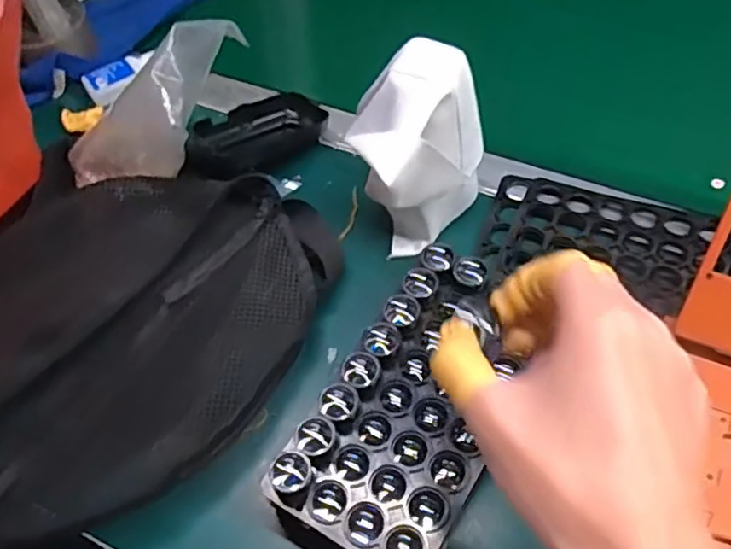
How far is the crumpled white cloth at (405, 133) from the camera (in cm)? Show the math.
Edge pixels: (413, 37), (413, 256)
Real size ~ 15.2 cm
Size in pixels = 256 - 37 = 219 px
Focal length ~ 630 px
Distance = focal length * real size / size in pixels = 630 * 15.2 / 219 = 43.7 cm
